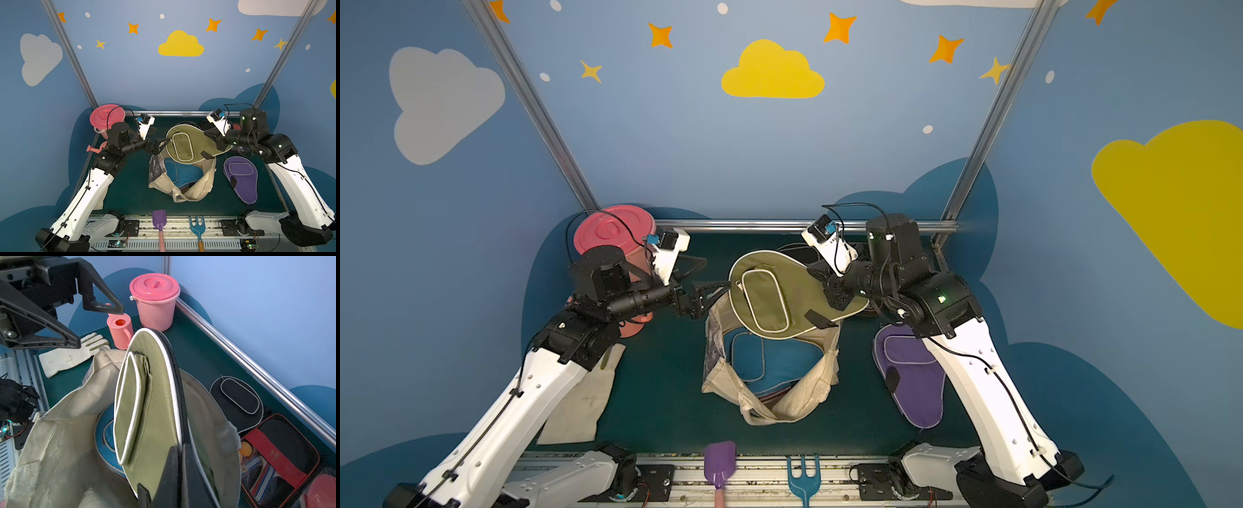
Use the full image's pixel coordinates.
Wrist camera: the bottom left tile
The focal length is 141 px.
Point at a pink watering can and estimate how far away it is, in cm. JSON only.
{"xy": [120, 330], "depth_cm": 56.9}
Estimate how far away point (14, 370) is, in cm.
55.7
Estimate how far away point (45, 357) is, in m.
0.60
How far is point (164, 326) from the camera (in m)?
0.71
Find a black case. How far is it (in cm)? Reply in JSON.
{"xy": [238, 400], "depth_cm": 52.8}
